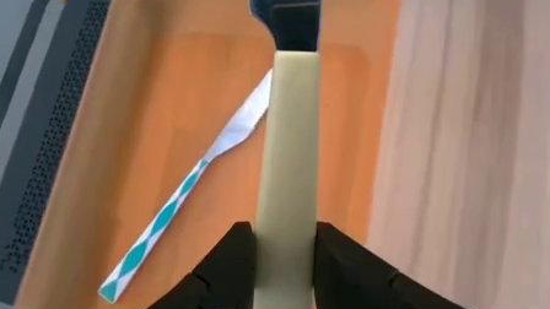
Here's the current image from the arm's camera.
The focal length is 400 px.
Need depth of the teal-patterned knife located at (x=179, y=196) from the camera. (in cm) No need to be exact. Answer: around 28 cm
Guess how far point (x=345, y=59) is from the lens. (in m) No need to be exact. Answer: around 0.31 m
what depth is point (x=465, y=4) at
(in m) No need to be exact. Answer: around 0.31 m
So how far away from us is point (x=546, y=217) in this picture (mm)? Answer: around 256 mm
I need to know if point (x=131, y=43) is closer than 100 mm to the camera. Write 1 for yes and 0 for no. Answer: 0
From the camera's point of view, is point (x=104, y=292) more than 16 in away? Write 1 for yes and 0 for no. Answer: 0
